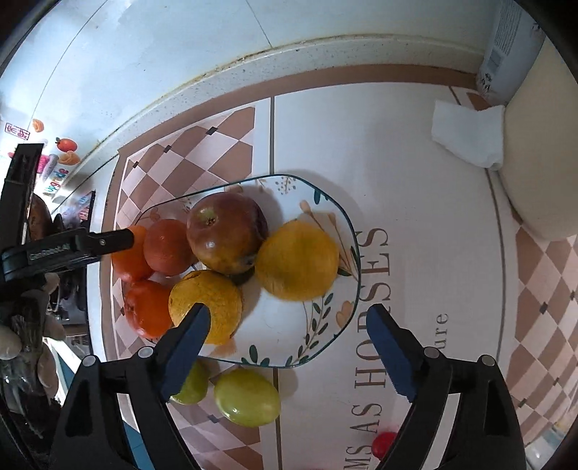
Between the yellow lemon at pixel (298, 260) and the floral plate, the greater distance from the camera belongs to the floral plate.
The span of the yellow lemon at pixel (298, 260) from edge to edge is 0.051 m.
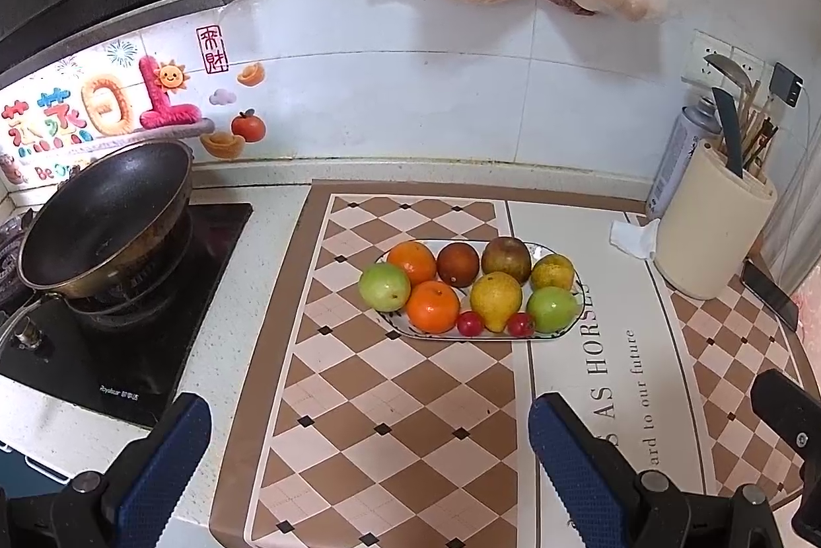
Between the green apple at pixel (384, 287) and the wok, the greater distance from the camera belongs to the wok.
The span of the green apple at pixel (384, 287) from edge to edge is 0.057 m.
